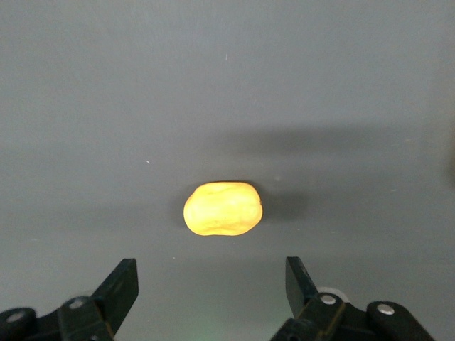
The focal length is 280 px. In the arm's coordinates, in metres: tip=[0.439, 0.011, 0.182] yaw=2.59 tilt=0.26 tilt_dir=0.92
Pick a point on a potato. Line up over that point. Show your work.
Potato: pixel (222, 208)
Spot straight below the gripper: (225, 172)
Error right in the image ≈ -0.001 m
Error up in the image ≈ -0.023 m
Image right, in the arm's axes = (cos(yaw), sin(yaw)) = (cos(2.59), sin(2.59)) = (-0.852, 0.524)
Image up, in the arm's axes = (-sin(yaw), cos(yaw)) = (-0.524, -0.852)
Move = error right × image right + error up × image up = -0.001 × (-0.852, 0.524) + (-0.023) × (-0.524, -0.852) = (0.013, 0.019) m
New position = tip + move = (0.439, 0.011) + (0.013, 0.019) = (0.452, 0.030) m
Length of the move = √(0.013² + 0.019²) = 0.023 m
Lined up before the move (within 0.02 m)? 0.023 ≥ 0.02, so no
